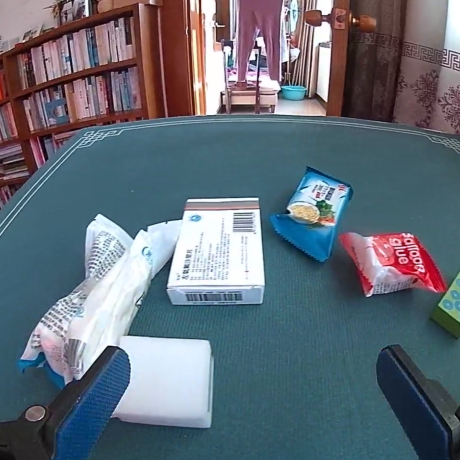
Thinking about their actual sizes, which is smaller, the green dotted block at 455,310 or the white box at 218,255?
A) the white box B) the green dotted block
B
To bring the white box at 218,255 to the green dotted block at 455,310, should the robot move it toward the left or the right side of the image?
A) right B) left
A
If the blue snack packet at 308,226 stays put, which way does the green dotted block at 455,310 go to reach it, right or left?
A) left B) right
A
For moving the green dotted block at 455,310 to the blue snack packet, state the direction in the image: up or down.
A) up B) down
A
